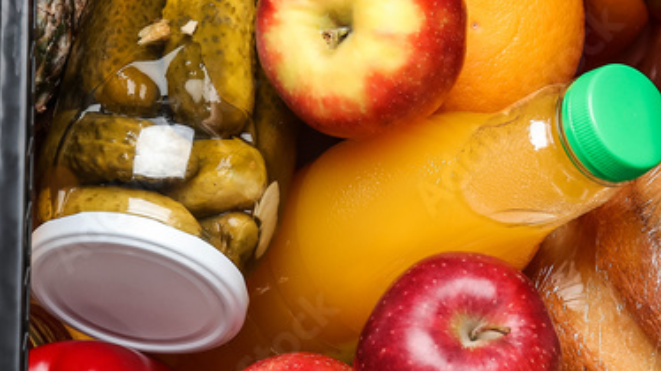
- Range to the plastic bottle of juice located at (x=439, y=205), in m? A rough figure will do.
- 0.54 meters.
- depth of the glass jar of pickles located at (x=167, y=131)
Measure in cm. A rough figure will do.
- 53 centimeters.
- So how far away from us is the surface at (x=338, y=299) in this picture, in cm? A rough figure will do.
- 57 centimeters.
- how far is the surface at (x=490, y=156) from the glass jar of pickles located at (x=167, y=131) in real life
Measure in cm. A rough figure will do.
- 12 centimeters.
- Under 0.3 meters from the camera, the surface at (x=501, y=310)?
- No.
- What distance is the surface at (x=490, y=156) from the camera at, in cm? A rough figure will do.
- 53 centimeters.
